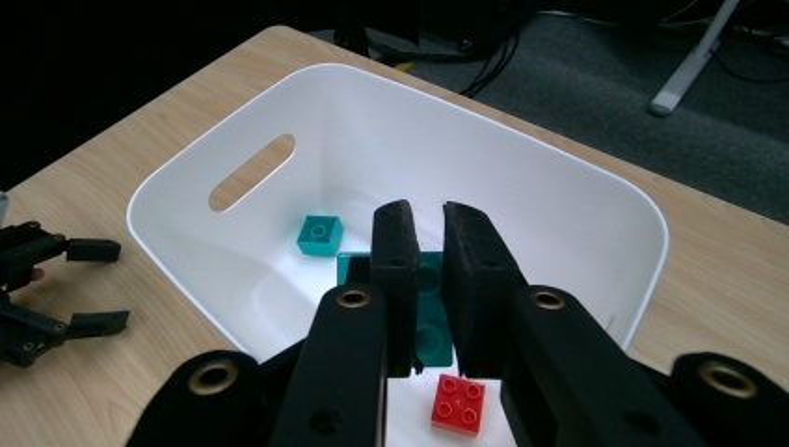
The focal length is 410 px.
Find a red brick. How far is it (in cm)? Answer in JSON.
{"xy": [456, 401], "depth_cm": 27.0}
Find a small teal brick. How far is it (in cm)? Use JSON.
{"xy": [319, 231], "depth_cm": 36.1}
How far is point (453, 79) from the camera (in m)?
1.56
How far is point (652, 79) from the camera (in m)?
1.48
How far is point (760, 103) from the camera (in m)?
1.36
